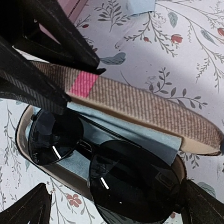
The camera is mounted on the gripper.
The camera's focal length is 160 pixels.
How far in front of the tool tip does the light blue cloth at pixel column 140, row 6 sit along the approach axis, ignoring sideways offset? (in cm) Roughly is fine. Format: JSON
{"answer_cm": 11}

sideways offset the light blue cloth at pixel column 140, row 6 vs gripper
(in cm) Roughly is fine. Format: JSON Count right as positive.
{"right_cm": 3}

